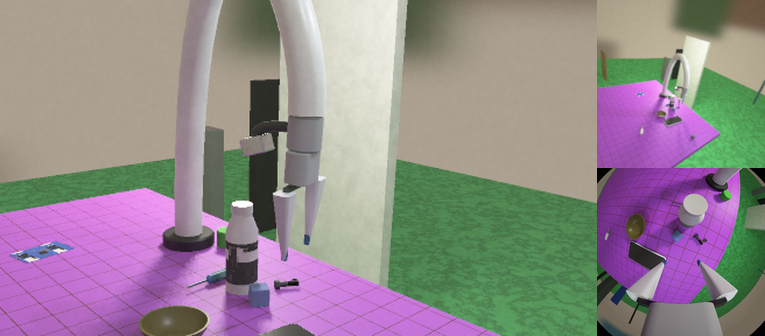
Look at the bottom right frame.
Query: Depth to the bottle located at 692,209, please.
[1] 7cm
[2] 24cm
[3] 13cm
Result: [1]
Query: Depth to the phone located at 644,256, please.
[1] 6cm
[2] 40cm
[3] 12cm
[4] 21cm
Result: [4]
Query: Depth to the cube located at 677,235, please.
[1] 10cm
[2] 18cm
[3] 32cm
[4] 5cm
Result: [2]
